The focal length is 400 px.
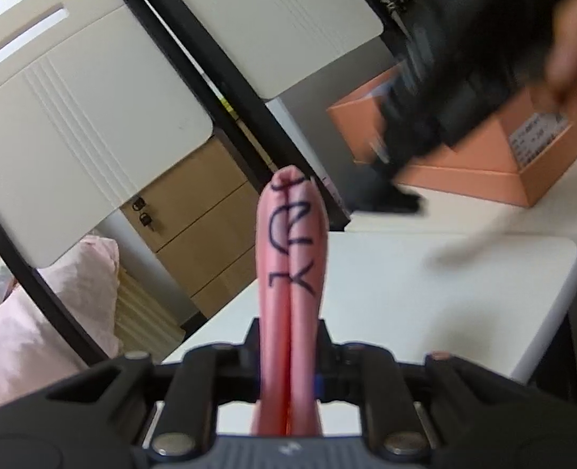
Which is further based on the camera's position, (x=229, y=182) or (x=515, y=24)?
(x=229, y=182)

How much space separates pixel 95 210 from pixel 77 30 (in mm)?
253

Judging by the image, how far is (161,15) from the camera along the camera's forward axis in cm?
44.9

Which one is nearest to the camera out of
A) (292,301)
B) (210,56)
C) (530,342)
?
(292,301)

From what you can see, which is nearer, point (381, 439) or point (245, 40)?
point (381, 439)

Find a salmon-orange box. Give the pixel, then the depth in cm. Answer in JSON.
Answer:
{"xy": [498, 165], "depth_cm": 29.5}

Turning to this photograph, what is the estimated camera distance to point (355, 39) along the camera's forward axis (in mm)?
556

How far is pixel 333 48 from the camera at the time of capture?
1.757 ft

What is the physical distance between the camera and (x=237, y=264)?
101.4 centimetres

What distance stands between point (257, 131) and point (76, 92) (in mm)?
245

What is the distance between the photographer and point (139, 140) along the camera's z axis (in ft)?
1.501

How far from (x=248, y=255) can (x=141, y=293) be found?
0.334 meters

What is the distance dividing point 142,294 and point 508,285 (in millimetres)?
1004

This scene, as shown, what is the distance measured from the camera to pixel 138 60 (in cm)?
45.4

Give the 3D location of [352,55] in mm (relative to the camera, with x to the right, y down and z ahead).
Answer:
(112, -317, 637)

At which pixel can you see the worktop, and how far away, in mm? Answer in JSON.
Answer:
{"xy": [402, 287], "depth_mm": 315}

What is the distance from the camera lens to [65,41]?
416mm

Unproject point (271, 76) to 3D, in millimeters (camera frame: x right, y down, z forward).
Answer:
(-23, -207, 486)

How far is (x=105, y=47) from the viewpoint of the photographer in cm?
43.8
